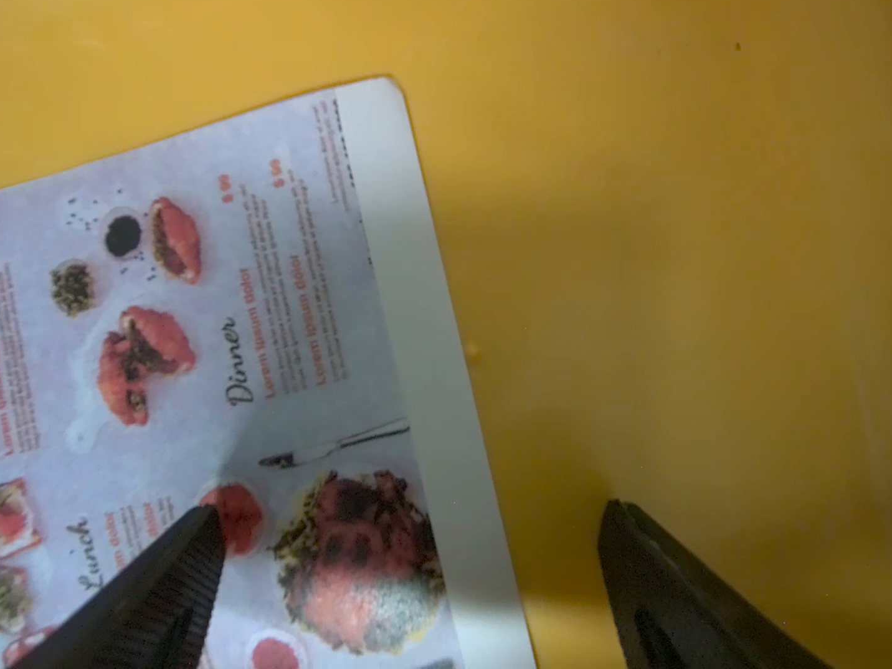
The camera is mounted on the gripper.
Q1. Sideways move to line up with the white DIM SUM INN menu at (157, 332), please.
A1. left: 6.0 cm

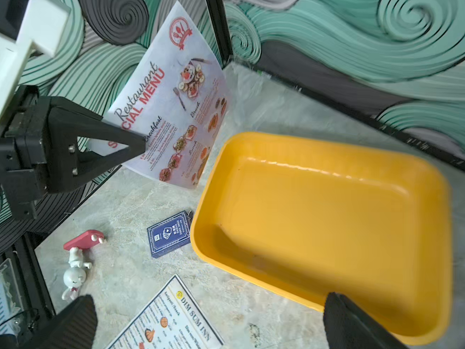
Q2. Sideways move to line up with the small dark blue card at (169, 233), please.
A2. left: 7.6 cm

